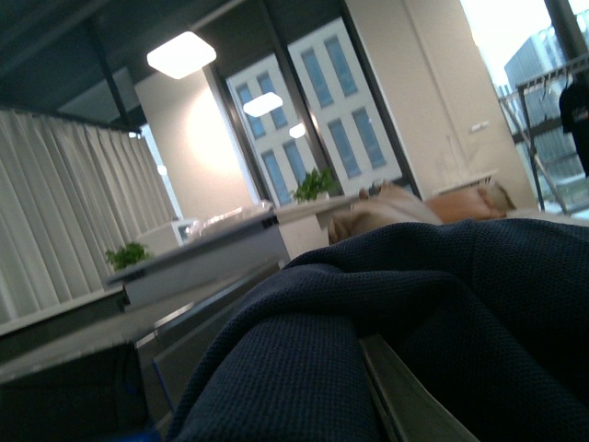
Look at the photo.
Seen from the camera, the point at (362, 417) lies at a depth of 6.1 centimeters.
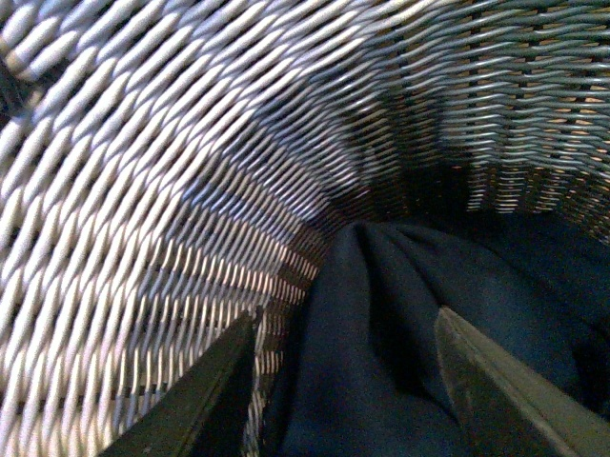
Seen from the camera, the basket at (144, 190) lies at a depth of 19.7 centimeters.
